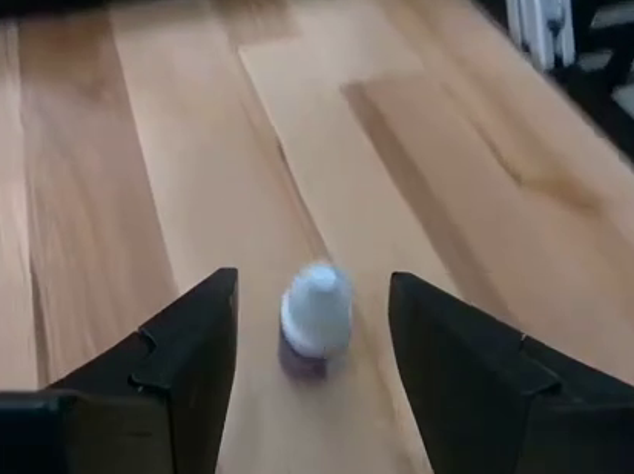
Question: The white cap: how wide in centimeters? Digits only.
Answer: 1.7

Question: How far is the white cap from me, looking through this camera in centimeters? Digits only.
Answer: 11.7

